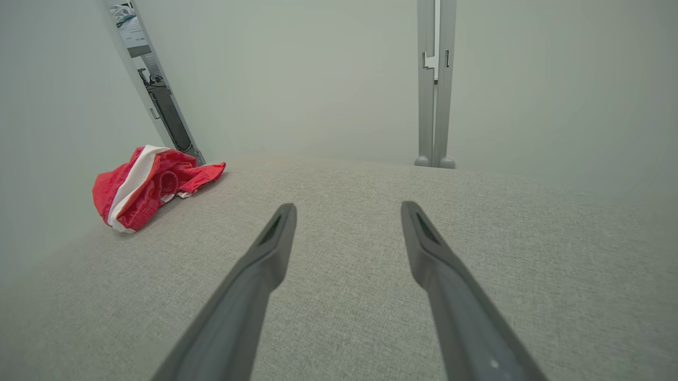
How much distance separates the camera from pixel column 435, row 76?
Depth: 24.3 inches.

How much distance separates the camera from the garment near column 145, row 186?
Depth: 15.1 inches.

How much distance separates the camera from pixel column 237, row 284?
Depth: 2.8 inches.

